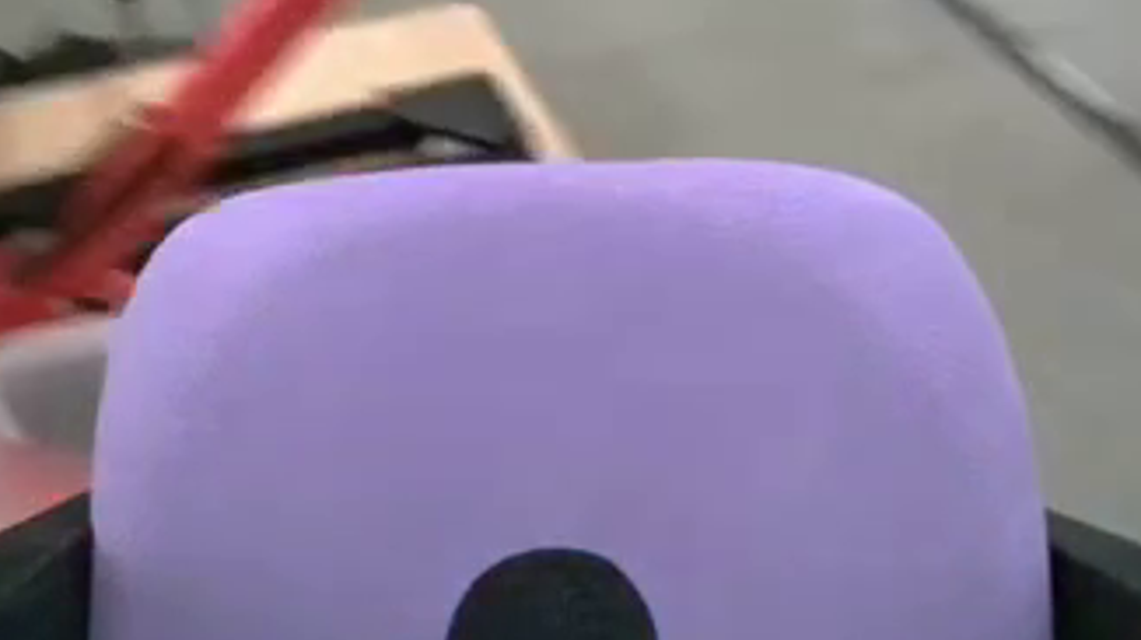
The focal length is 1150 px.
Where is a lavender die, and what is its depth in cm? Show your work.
Location: (547, 550)
Edge pixels: (99, 564), (1044, 564)
Apparent size = 1044 − 99 = 945 px
Physical size ≈ 7.5 cm
Depth = focal length × physical size ÷ apparent size = 1150 × 7.5 ÷ 945 = 9.1 cm
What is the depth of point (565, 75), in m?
2.12
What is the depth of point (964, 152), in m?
1.93
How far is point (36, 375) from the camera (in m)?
0.30
